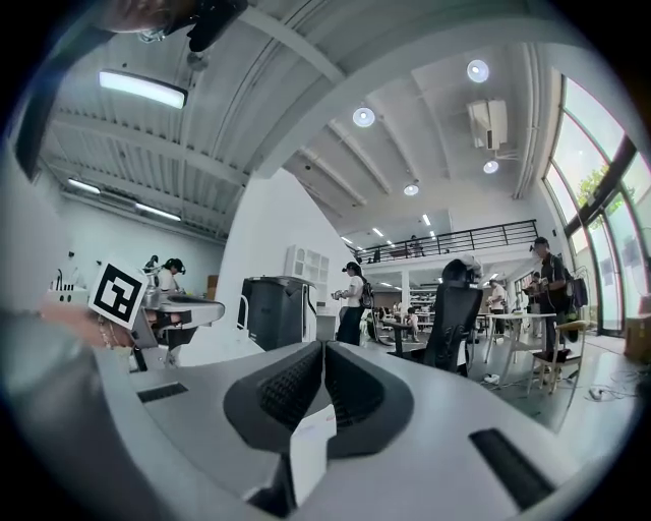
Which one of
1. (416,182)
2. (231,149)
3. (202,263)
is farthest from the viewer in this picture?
(416,182)

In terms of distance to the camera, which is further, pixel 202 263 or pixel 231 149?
pixel 202 263

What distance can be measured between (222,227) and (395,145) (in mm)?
6064

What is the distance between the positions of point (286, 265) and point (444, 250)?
19.738 ft

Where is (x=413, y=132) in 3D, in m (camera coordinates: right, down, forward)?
(2.810, -4.244, 3.664)

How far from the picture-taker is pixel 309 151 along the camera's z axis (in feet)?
15.385

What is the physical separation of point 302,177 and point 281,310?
5.866m

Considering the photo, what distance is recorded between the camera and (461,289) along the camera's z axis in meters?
0.762

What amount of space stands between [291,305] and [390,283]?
6.678 meters

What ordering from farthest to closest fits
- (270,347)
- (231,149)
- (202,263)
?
(202,263)
(231,149)
(270,347)

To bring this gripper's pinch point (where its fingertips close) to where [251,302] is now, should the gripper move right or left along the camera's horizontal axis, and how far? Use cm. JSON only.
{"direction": "left", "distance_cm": 77.8}

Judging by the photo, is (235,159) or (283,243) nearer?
(235,159)

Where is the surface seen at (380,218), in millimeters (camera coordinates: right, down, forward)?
(2582, -2169, 6894)

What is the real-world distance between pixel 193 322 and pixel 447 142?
21.892 ft

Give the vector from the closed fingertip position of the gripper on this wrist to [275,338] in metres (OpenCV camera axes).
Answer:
(-0.461, 0.625, 1.178)

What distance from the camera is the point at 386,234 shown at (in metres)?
7.649

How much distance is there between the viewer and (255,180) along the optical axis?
1.703 metres

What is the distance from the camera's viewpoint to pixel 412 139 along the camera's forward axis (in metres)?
3.930

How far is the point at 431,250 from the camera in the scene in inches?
217.23

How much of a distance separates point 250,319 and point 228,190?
7.904ft

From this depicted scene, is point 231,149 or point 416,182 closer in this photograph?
point 231,149

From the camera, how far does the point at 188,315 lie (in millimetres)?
163

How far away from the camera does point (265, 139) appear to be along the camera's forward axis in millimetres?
1496

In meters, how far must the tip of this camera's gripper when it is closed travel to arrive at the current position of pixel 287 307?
1.393

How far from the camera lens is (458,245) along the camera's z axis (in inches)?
186.62

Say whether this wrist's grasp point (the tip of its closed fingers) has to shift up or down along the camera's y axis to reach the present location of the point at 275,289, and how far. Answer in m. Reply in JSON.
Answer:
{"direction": "down", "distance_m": 0.190}

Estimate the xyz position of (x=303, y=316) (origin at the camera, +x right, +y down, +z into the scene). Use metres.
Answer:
(-0.237, 0.551, 1.538)
